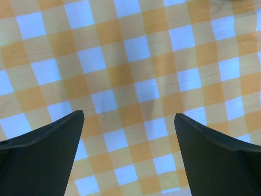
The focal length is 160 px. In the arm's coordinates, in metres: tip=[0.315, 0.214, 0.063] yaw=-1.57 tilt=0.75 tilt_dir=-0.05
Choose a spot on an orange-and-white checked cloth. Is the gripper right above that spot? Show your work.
Orange-and-white checked cloth: at (134, 61)
Spot straight below the gripper: (126, 107)
Error right in the picture: about 0.009 m
Error up in the picture: about 0.055 m
Picture right, in the arm's axes = (cos(yaw), sin(yaw)) = (cos(-1.57), sin(-1.57)) = (0.001, -1.000)
Picture up, in the arm's axes = (-sin(yaw), cos(yaw)) = (1.000, 0.001)
Move = error right * picture right + error up * picture up = 0.009 * (0.001, -1.000) + 0.055 * (1.000, 0.001) = (0.055, -0.009) m
Goal = tip + move = (0.315, 0.214) + (0.055, -0.009) = (0.370, 0.205) m
Distance to move = sqrt(0.055^2 + (-0.009)^2) = 0.056 m
Lined up (within 0.02 m)? 0.056 >= 0.02, so no
